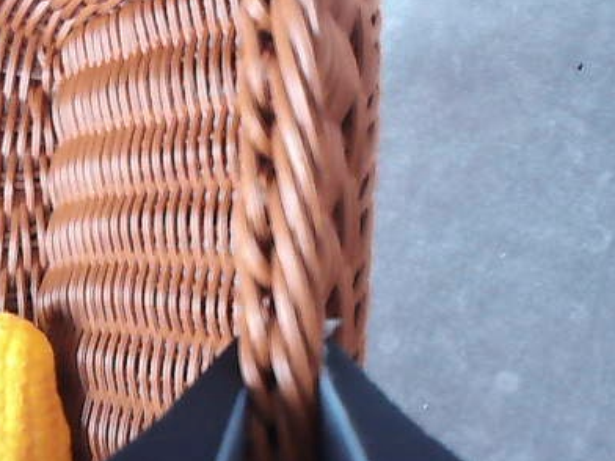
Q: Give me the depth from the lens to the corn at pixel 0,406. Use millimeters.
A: 197mm
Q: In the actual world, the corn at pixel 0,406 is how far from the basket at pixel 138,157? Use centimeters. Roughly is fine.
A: 8cm
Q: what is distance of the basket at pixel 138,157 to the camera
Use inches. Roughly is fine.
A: 9in
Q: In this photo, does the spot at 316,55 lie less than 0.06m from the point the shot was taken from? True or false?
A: false
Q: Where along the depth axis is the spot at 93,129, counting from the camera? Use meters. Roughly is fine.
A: 0.24m
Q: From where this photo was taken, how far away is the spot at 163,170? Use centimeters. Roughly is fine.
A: 21cm
